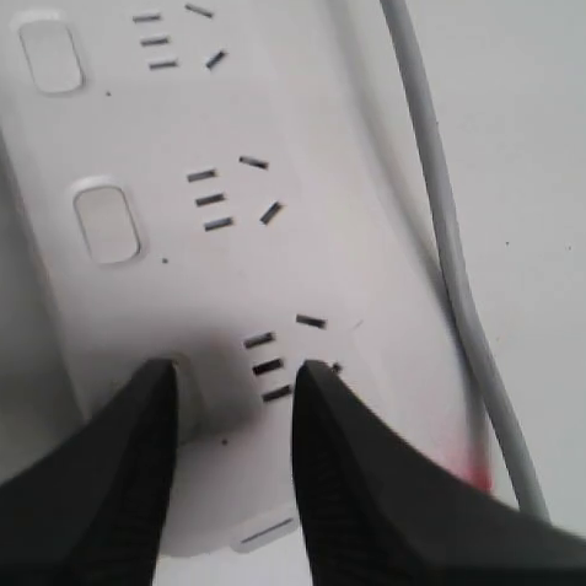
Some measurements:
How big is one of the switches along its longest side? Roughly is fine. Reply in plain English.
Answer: My estimate is 0.02 m.
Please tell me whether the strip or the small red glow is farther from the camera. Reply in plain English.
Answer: The small red glow is the more distant one.
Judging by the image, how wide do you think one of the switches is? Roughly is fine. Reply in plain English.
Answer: Around 0.01 m, I'd say.
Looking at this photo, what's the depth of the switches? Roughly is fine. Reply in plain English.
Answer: It's about 0.14 m away.
